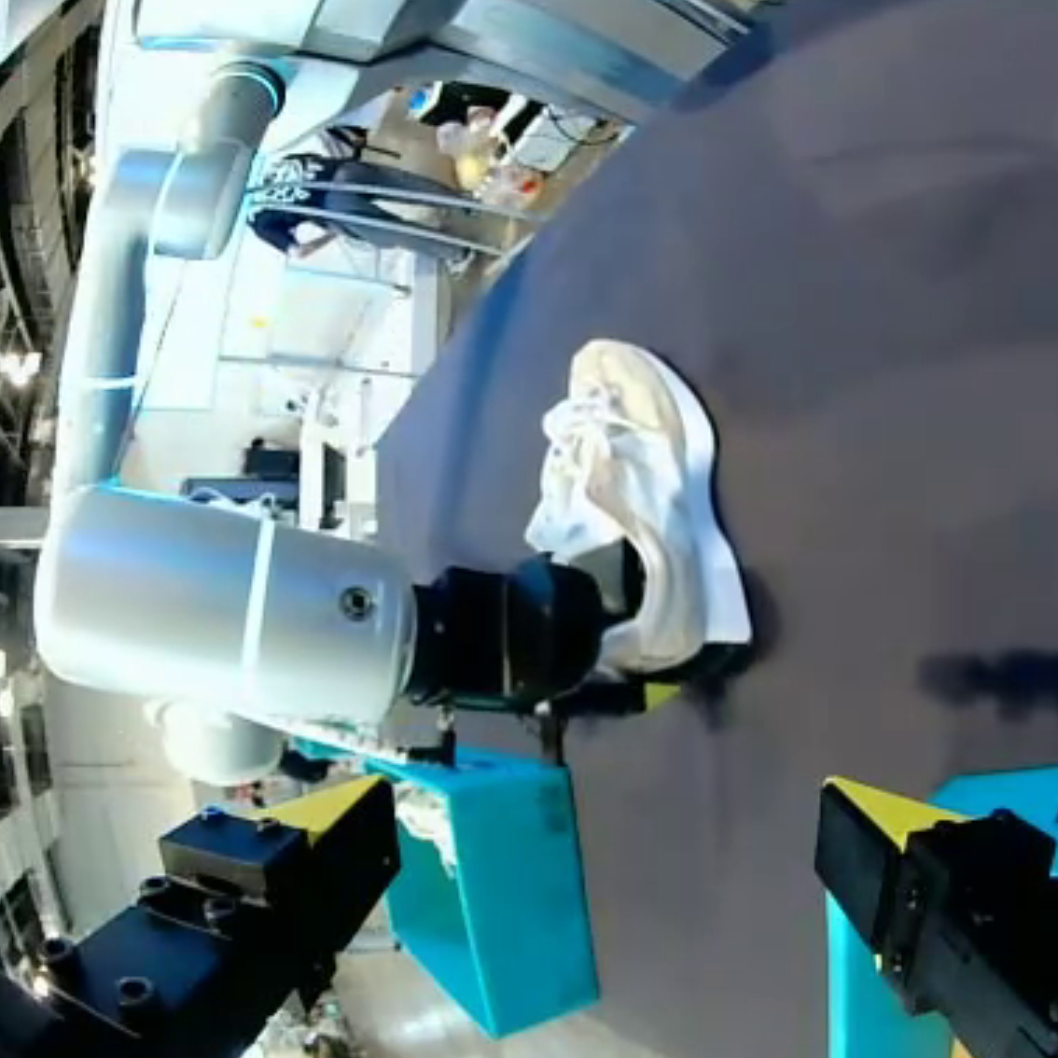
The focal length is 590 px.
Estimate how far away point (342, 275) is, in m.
3.052
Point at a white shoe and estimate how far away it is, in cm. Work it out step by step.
Location: (628, 466)
Opposite edges: (530, 525), (712, 490)
Size in the image = sqrt((712 - 530)^2 + (525 - 490)^2) = 185 px
True size: about 13.6 cm
Depth = focal length * true size / size in the image = 590 * 13.6 / 185 = 43.4 cm
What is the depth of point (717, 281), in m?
0.437
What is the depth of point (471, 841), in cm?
51.7
